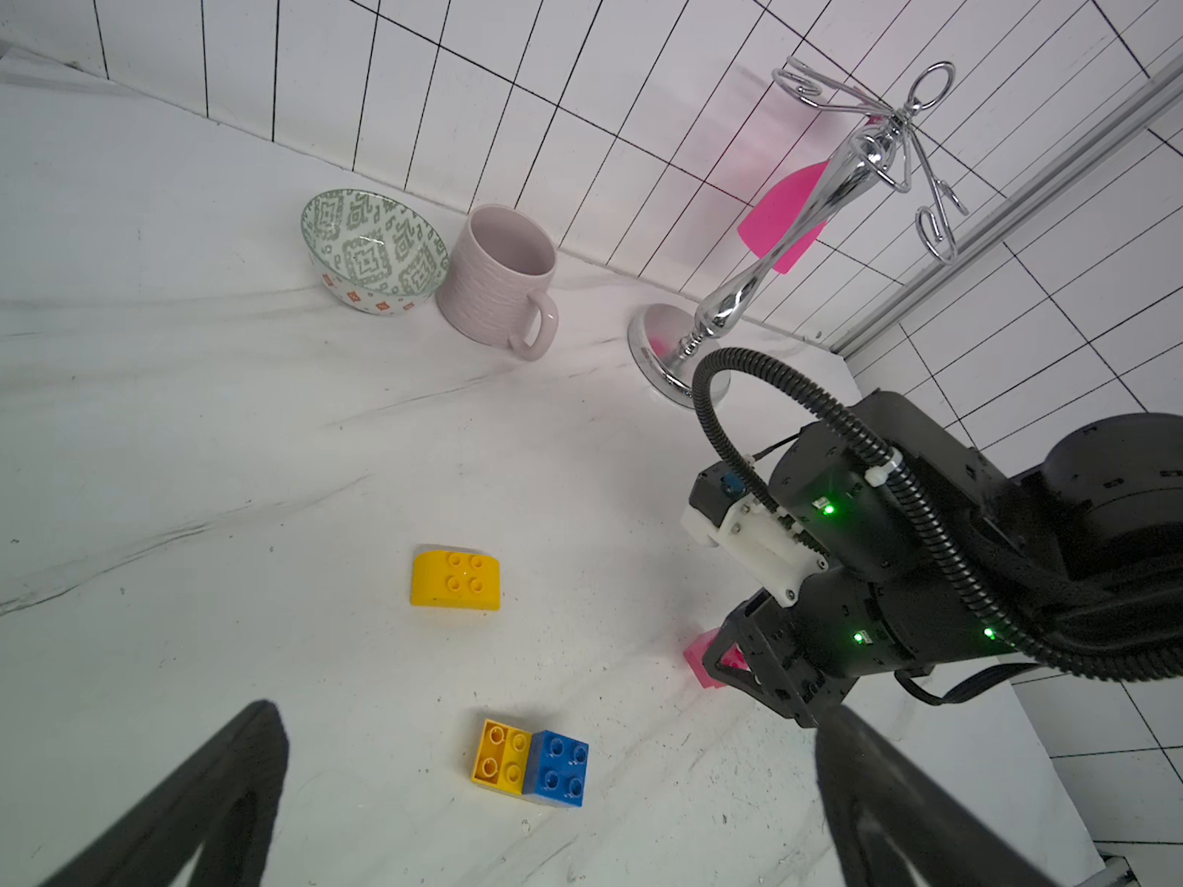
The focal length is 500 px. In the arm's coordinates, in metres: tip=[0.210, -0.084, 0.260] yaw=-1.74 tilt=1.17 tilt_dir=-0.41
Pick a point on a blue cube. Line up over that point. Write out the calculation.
Blue cube: at (555, 771)
Where the gripper would land: (337, 801)
Offset right in the picture ≈ 0.113 m
Offset up in the picture ≈ 0.014 m
Picture right, in the arm's axes = (cos(yaw), sin(yaw)) = (cos(-1.74), sin(-1.74)) = (-0.168, -0.986)
Picture up, in the arm's axes = (-sin(yaw), cos(yaw)) = (0.986, -0.168)
Move = offset right × picture right + offset up × picture up = 0.113 × (-0.168, -0.986) + 0.014 × (0.986, -0.168) = (-0.005, -0.114) m
Target = tip + move = (0.210, -0.084) + (-0.005, -0.114) = (0.205, -0.198) m
Distance to move = √((-0.005)² + (-0.114)²) = 0.114 m
Lined up before moving (within 0.02 m)? 0.114 ≥ 0.02, so no
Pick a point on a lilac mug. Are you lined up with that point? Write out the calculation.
Lilac mug: at (492, 297)
Where the gripper would land: (337, 801)
Offset right in the picture ≈ 0.038 m
Offset up in the picture ≈ 0.349 m
Picture right, in the arm's axes = (cos(yaw), sin(yaw)) = (cos(-1.74), sin(-1.74)) = (-0.168, -0.986)
Picture up, in the arm's axes = (-sin(yaw), cos(yaw)) = (0.986, -0.168)
Move = offset right × picture right + offset up × picture up = 0.038 × (-0.168, -0.986) + 0.349 × (0.986, -0.168) = (0.338, -0.096) m
Target = tip + move = (0.210, -0.084) + (0.338, -0.096) = (0.548, -0.180) m
Distance to move = √(0.338² + (-0.096)²) = 0.351 m
Lined up (within 0.02 m)? 0.351 ≥ 0.02, so no
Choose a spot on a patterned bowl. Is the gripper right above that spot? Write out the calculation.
Patterned bowl: at (378, 250)
Where the gripper would land: (337, 801)
Offset right in the picture ≈ -0.063 m, after correcting for the viewing angle (in raw pixels, the point is right of the landing spot)
Offset up in the picture ≈ 0.380 m
Picture right, in the arm's axes = (cos(yaw), sin(yaw)) = (cos(-1.74), sin(-1.74)) = (-0.168, -0.986)
Picture up, in the arm's axes = (-sin(yaw), cos(yaw)) = (0.986, -0.168)
Move = offset right × picture right + offset up × picture up = -0.063 × (-0.168, -0.986) + 0.380 × (0.986, -0.168) = (0.385, -0.002) m
Target = tip + move = (0.210, -0.084) + (0.385, -0.002) = (0.595, -0.086) m
Distance to move = √(0.385² + (-0.002)²) = 0.385 m
Lined up (within 0.02 m)? 0.385 ≥ 0.02, so no
